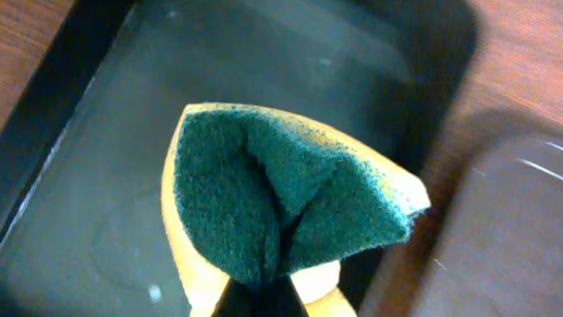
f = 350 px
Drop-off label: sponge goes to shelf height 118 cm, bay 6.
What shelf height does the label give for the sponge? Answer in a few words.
118 cm

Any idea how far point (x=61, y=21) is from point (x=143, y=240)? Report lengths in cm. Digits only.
13.6

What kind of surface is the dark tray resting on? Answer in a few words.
A wooden surface

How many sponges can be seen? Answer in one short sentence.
There is one sponge.

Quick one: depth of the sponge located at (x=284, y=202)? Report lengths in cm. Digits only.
9.4

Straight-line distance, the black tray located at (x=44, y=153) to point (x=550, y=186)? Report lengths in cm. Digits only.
30.5

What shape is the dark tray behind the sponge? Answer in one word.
Rectangular

